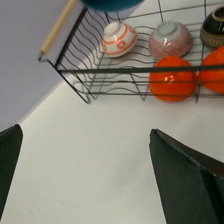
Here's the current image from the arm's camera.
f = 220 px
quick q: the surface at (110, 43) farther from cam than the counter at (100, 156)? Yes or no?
Yes
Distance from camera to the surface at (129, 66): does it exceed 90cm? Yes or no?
No
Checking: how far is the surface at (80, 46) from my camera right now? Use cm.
71.5cm
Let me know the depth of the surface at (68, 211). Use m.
0.476m
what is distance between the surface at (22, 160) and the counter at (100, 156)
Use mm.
232mm
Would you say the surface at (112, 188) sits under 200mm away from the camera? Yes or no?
No
